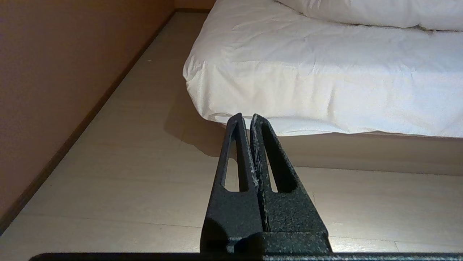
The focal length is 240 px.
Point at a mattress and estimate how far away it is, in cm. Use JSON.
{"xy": [330, 77], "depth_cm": 72.8}
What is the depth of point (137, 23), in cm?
180.0
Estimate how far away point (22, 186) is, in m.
0.956
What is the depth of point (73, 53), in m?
1.187
